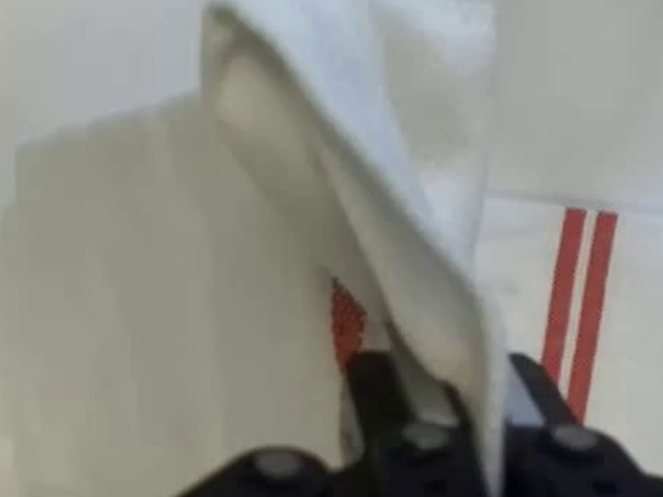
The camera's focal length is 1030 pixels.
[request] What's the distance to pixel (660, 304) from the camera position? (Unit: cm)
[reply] 48.2 cm or so.
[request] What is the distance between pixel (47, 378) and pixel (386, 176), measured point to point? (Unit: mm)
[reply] About 323 mm.
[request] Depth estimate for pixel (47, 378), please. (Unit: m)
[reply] The depth is 0.442 m.
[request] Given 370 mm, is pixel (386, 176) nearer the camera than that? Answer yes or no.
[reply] Yes
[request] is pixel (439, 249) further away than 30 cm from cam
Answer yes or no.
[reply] No
